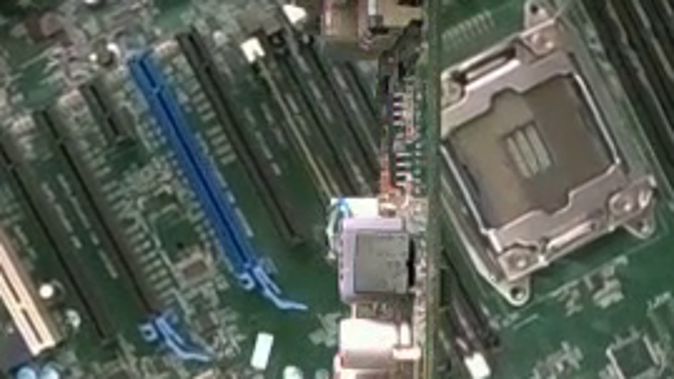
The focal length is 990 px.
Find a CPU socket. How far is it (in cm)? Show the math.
Pixel: (537, 166)
Edge pixels: (472, 58), (583, 246)
Size in the image = sqrt((583 - 472)^2 + (246 - 58)^2) = 218 px
Physical size ≈ 8.4 cm
Depth = focal length * physical size / size in the image = 990 * 8.4 / 218 = 38.1 cm
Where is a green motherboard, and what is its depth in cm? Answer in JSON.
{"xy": [159, 134], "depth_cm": 37.6}
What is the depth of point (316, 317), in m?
0.382
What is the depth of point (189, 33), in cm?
36.6
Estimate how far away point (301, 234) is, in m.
0.379
